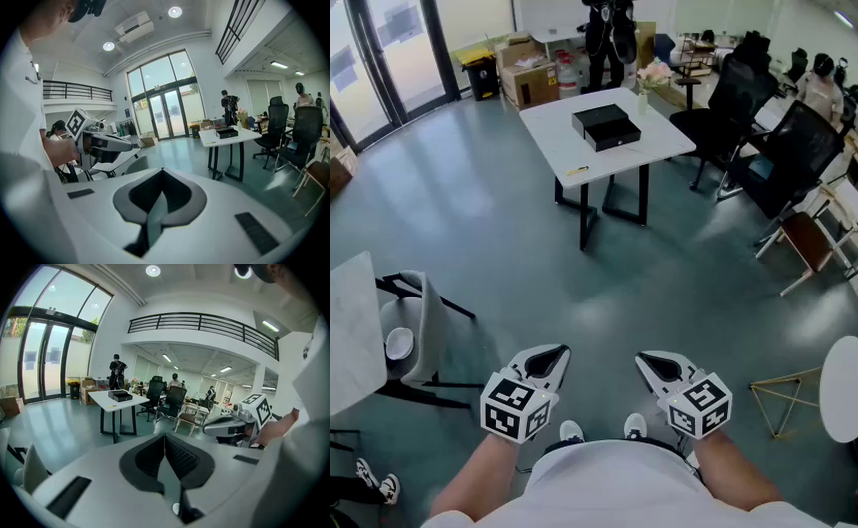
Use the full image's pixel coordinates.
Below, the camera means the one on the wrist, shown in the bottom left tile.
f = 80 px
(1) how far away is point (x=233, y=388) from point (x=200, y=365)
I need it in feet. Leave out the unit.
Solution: 9.9
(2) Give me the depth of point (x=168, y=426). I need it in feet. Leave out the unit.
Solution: 6.4
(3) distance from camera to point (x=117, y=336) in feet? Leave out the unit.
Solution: 8.7
